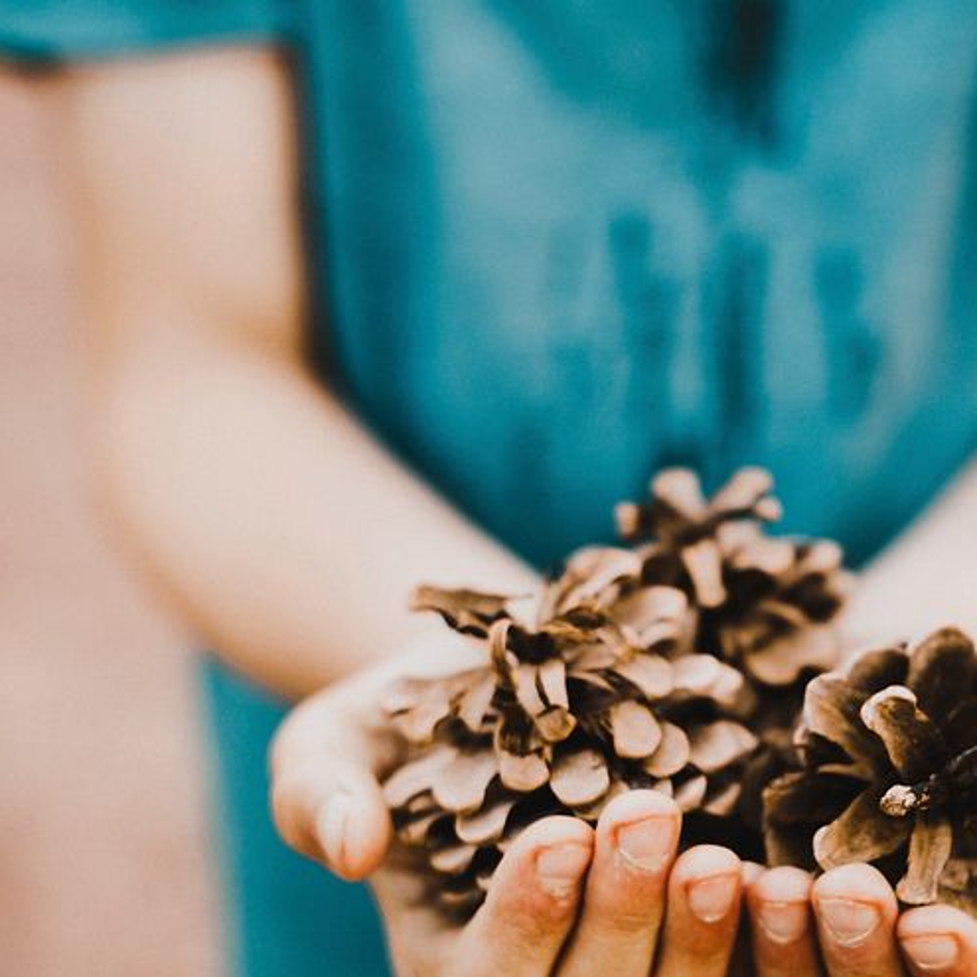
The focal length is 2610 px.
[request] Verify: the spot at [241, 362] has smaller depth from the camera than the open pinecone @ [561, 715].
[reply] No
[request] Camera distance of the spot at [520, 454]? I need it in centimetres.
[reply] 43.8 cm
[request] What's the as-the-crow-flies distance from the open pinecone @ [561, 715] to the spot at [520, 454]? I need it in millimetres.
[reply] 82 mm
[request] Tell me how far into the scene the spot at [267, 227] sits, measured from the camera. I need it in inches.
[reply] 17.1 in
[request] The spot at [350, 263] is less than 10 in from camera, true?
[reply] No
